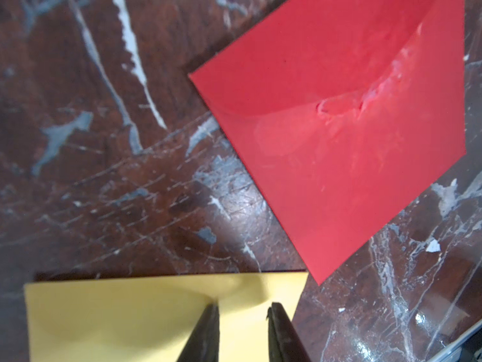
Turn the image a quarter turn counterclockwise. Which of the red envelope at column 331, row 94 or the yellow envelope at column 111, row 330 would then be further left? the red envelope
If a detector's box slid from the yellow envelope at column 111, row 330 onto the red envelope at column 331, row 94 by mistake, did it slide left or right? right
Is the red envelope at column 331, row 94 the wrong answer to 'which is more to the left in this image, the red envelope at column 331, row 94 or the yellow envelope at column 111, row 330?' yes
